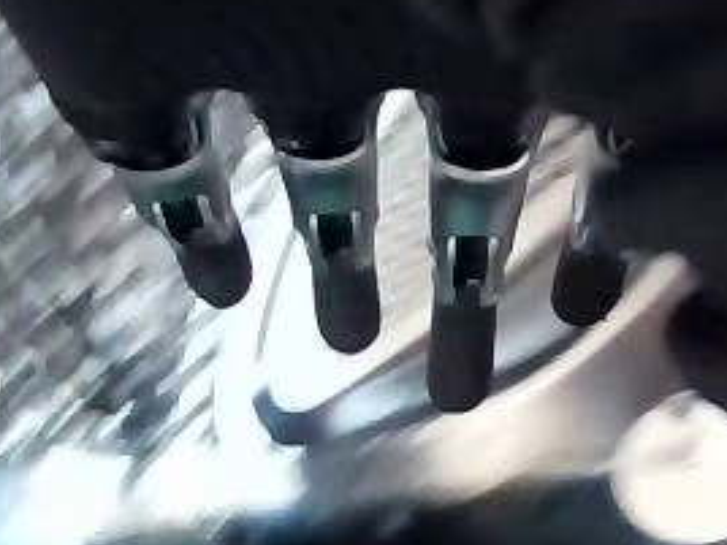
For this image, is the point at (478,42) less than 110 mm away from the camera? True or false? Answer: True
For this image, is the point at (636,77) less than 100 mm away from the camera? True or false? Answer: True
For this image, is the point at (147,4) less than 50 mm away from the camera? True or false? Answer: False
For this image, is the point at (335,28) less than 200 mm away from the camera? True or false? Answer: True
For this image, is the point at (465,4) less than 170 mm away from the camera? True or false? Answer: True
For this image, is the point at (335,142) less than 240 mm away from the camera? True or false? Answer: True
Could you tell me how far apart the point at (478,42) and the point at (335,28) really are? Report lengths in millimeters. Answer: 15
